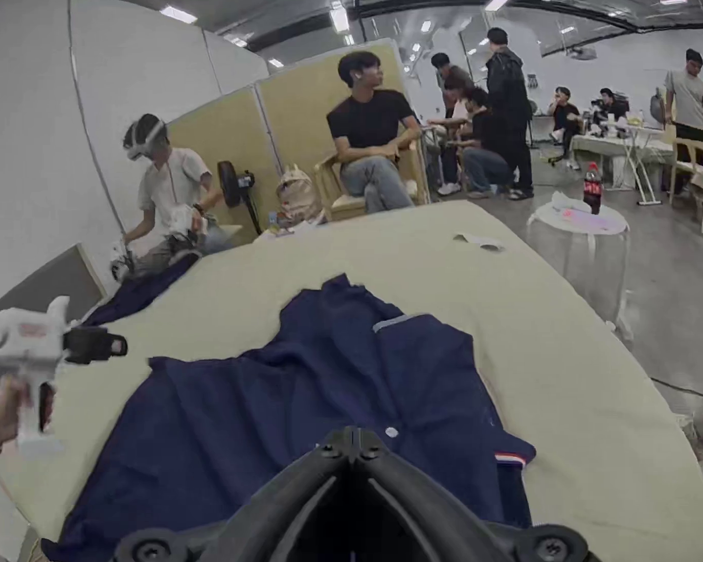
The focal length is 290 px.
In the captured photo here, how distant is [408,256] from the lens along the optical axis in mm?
674

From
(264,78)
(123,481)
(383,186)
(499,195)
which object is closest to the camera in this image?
(123,481)

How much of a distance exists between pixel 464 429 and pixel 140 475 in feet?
1.35

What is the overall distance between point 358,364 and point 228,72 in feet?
15.81

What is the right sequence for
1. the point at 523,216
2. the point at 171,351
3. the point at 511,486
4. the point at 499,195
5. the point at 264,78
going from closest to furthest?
the point at 511,486
the point at 171,351
the point at 264,78
the point at 523,216
the point at 499,195

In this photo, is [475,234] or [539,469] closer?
[539,469]

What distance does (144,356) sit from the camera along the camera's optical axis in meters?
0.57

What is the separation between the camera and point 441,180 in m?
3.04

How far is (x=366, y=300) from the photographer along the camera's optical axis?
1.602 feet

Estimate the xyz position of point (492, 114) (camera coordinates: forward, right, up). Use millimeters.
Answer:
(2188, 1261, 1536)

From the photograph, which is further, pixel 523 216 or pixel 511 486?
pixel 523 216

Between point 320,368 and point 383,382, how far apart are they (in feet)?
0.28

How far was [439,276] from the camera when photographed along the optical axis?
0.56 meters

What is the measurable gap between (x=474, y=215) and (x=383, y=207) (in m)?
0.57

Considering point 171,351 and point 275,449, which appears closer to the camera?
point 275,449

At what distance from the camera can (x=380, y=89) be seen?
4.896ft

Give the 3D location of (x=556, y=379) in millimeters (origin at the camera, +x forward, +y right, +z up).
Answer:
(281, 248, -113)

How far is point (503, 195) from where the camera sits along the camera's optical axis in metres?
2.58

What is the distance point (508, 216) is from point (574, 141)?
2191mm

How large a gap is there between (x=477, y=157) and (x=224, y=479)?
2892 millimetres

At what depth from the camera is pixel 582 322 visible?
346 mm

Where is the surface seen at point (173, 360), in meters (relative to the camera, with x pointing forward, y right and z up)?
(0.465, -0.336, -0.142)

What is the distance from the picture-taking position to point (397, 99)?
1474mm
